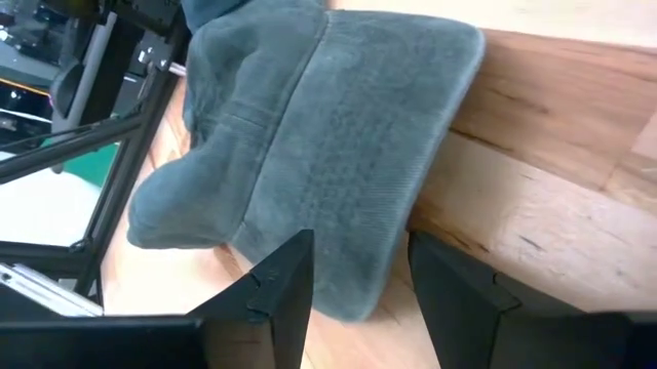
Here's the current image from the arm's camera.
Check if point <508, 285> is closer to camera than point <167, 116>.
yes
Checking: how far is point <392, 274> from point <402, 244>?
1.4cm
Need depth of point <392, 274> from the camera.
14.3cm
